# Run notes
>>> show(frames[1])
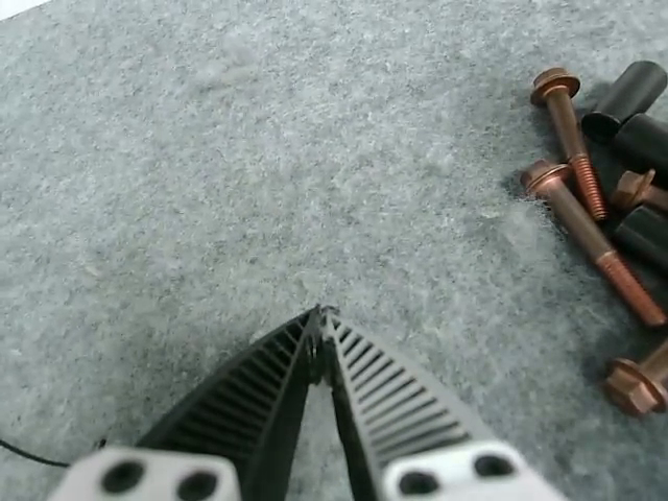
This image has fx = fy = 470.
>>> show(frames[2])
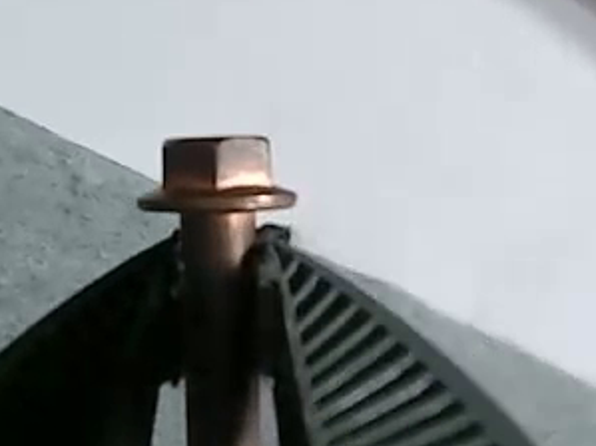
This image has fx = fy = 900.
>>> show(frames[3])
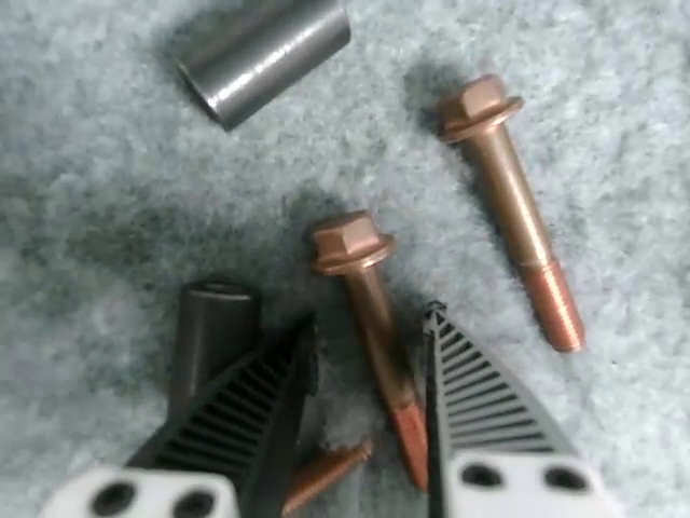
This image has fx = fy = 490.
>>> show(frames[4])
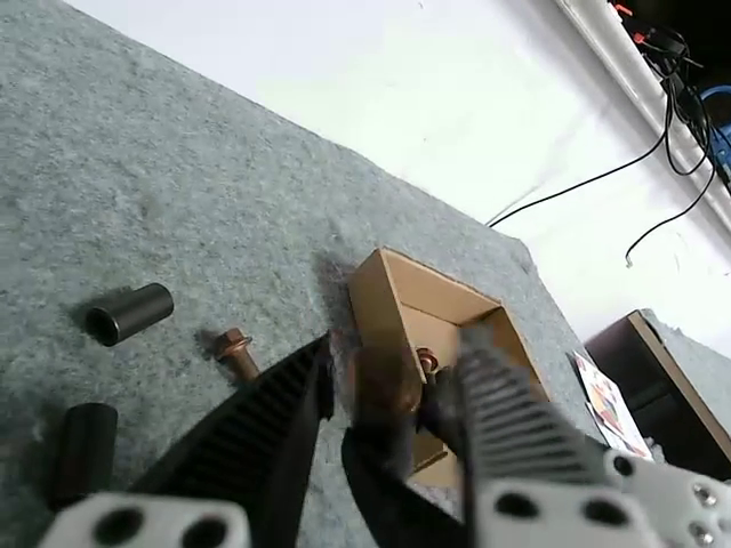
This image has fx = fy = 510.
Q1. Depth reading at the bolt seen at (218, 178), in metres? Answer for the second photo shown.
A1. 0.112

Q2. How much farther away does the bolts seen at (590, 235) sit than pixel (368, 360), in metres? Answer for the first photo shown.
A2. 0.067

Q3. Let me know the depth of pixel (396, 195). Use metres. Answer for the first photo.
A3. 0.216

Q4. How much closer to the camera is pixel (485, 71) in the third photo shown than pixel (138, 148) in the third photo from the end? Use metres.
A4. 0.379

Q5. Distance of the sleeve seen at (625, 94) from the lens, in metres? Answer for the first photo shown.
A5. 0.192

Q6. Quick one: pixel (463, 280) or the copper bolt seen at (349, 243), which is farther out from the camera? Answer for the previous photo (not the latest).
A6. pixel (463, 280)

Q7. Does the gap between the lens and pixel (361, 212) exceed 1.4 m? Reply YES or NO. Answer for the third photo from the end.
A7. NO

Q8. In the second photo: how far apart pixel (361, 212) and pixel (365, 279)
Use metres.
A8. 0.050

